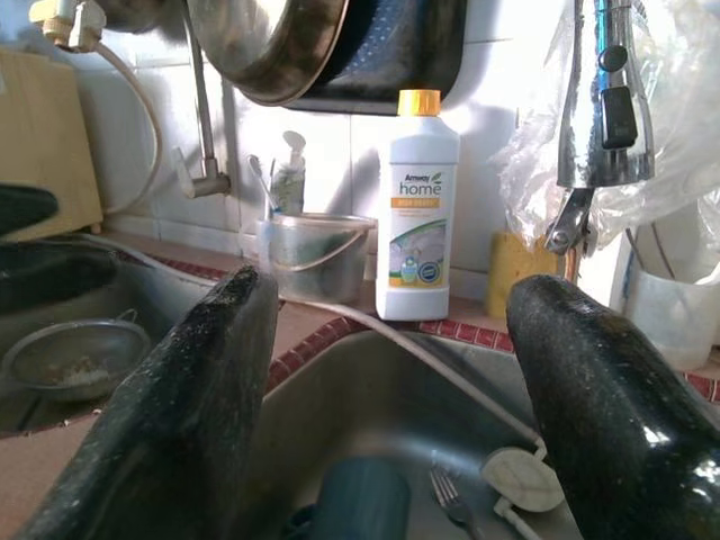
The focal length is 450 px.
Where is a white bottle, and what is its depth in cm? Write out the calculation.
Location: (421, 162)
Endpoints: (408, 320), (425, 90)
Size in the image = sqrt((425 - 408)^2 + (320 - 90)^2) = 231 px
Real size: about 22.8 cm
Depth = focal length * real size / size in the image = 450 * 22.8 / 231 = 44.4 cm
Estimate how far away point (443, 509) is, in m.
0.436
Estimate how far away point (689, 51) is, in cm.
30.4
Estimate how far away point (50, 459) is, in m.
0.285
